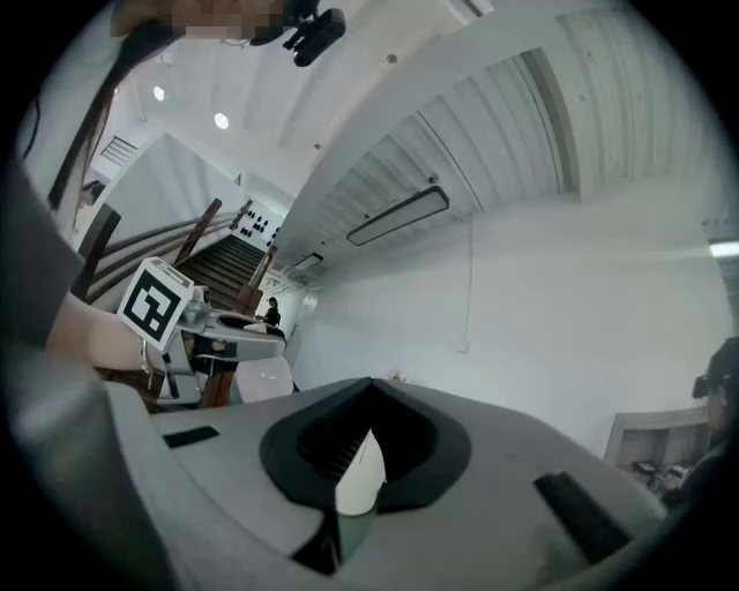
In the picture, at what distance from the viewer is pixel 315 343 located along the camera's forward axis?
2965mm

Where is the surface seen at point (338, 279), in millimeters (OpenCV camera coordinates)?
(-607, -224, 3310)

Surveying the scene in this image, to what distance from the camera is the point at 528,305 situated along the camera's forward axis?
2.943 feet

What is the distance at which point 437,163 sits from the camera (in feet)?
3.860

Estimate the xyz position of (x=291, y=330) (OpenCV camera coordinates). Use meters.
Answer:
(-2.128, 1.059, 4.403)

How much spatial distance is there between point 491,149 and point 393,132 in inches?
29.07

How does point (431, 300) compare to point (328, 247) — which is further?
point (328, 247)

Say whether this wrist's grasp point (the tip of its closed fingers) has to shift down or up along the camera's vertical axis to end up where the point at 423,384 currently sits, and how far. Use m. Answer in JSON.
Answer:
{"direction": "down", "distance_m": 0.680}

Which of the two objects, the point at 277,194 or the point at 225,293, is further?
the point at 277,194

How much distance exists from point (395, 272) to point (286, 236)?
190.6cm

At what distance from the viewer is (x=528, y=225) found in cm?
104.6

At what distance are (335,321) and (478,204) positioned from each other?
2.446 m

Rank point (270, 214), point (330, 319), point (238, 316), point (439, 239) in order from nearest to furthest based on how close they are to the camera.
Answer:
point (238, 316) < point (439, 239) < point (330, 319) < point (270, 214)

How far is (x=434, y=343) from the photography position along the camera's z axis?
1.328 m

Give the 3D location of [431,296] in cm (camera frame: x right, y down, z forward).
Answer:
(55.9, 4.2, 155.0)

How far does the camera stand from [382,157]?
1277 millimetres

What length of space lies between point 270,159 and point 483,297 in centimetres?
501.6

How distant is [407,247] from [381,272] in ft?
1.549

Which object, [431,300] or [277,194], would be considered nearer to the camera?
[431,300]

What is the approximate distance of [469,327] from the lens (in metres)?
1.164

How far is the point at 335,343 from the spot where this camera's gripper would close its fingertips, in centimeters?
250.7

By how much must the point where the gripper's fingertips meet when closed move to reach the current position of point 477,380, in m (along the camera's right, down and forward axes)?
(0.708, 0.530, 0.857)

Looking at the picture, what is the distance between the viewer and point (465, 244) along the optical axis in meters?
1.467

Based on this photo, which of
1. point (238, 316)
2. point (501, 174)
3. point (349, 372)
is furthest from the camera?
point (349, 372)

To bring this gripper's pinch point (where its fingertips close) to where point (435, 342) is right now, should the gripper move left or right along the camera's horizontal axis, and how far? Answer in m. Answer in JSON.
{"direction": "right", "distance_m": 0.534}

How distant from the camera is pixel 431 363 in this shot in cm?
127.3

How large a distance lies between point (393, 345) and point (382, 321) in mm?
337
